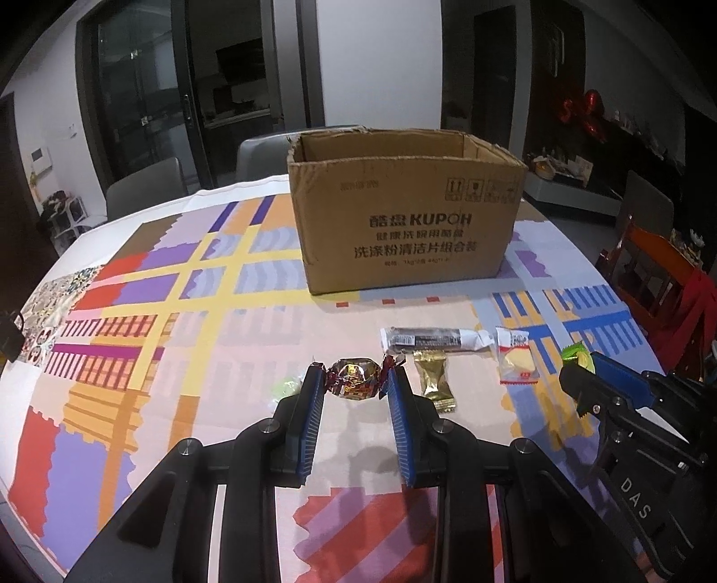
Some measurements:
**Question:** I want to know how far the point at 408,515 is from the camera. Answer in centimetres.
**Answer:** 15 cm

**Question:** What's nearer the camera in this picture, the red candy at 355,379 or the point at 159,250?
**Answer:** The red candy at 355,379

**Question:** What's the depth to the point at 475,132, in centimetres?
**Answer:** 267 cm

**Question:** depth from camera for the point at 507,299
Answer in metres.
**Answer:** 0.29 m

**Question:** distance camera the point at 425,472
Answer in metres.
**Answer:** 0.06 m

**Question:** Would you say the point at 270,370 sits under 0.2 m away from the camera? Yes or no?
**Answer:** No

